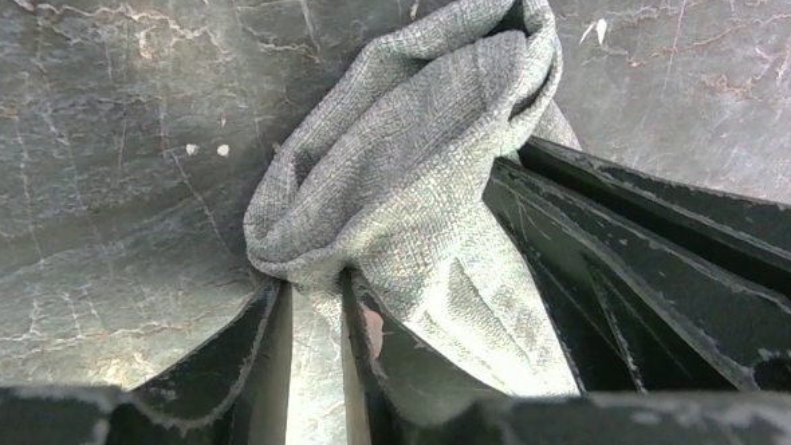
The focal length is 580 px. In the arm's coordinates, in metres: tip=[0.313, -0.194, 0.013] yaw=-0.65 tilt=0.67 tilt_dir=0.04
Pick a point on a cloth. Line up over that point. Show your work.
Cloth: pixel (365, 204)
Spot straight below the gripper: (313, 281)
Offset right in the picture: about 0.007 m
Offset up in the picture: about 0.025 m
Picture right, in the arm's axes = (cos(yaw), sin(yaw)) = (cos(-0.65), sin(-0.65)) = (0.796, -0.605)
Picture up, in the arm's axes = (-sin(yaw), cos(yaw)) = (0.605, 0.796)
Move = offset right * picture right + offset up * picture up = 0.007 * (0.796, -0.605) + 0.025 * (0.605, 0.796) = (0.021, 0.016) m
Target = tip + move = (0.313, -0.194) + (0.021, 0.016) = (0.334, -0.178) m
Distance to move = sqrt(0.021^2 + 0.016^2) = 0.026 m
Lined up before the move (within 0.02 m)? 0.026 >= 0.02, so no
